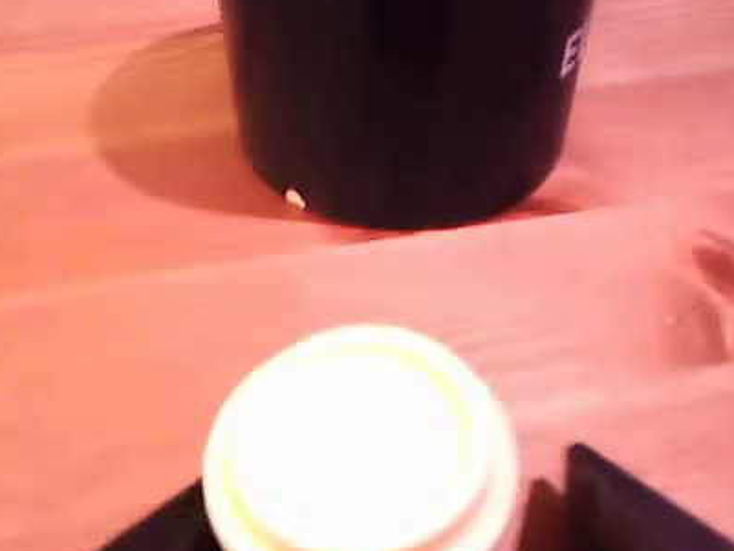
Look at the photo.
What distance separates pixel <690, 509> from the camera? (Unit: mm) Roughly is fine. Digits only. 134
the camera and the dark navy coffee cup at <407, 30> more than 88 millimetres apart? Yes.
Does the camera see the cream-beige coffee capsule at <357, 475> at a greater distance than pixel <52, 524>? No.
